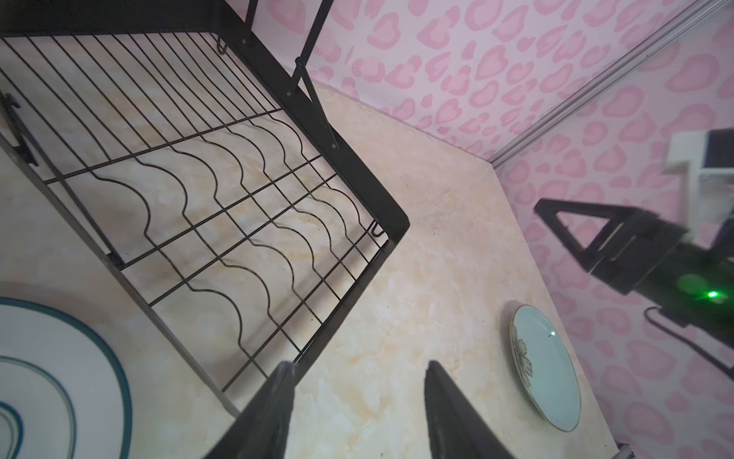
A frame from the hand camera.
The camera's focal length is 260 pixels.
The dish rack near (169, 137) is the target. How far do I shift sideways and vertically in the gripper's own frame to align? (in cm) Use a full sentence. Aligning the claw with the dish rack near (169, 137) in gripper coordinates takes 20.1 cm to the left and 4.6 cm up.
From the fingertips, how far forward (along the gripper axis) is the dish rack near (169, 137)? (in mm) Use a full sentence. The approach depth from the fingertips to the dish rack near (169, 137) is about 233 mm.
